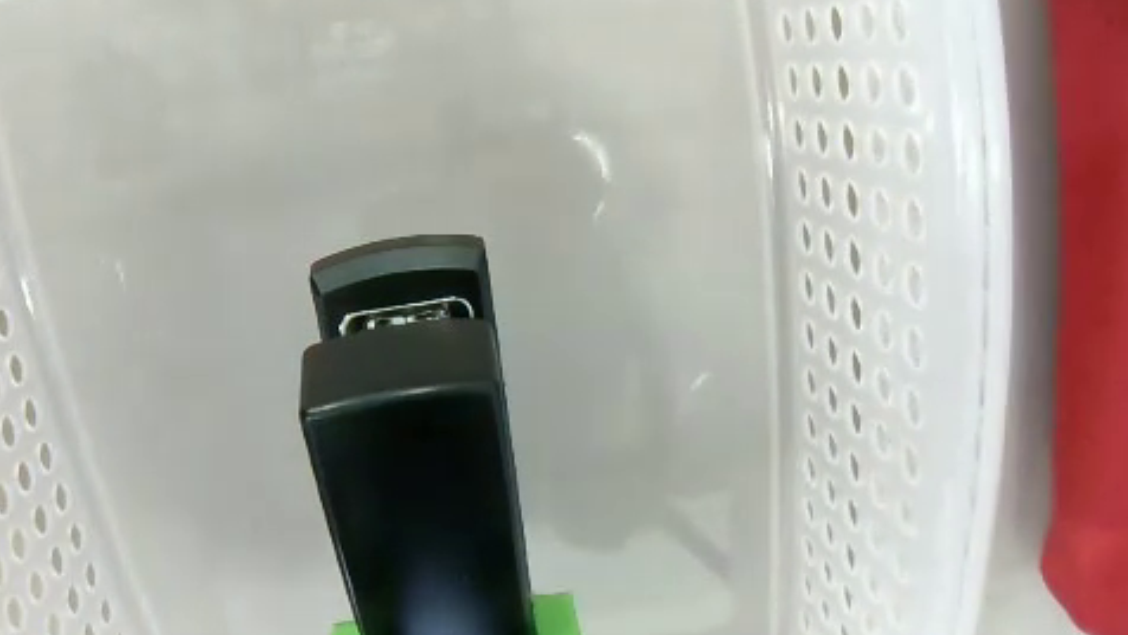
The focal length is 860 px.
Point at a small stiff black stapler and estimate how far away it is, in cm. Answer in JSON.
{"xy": [401, 387], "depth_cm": 10.7}
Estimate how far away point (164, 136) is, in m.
0.18
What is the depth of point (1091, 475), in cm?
18.1
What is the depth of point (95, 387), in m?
0.21
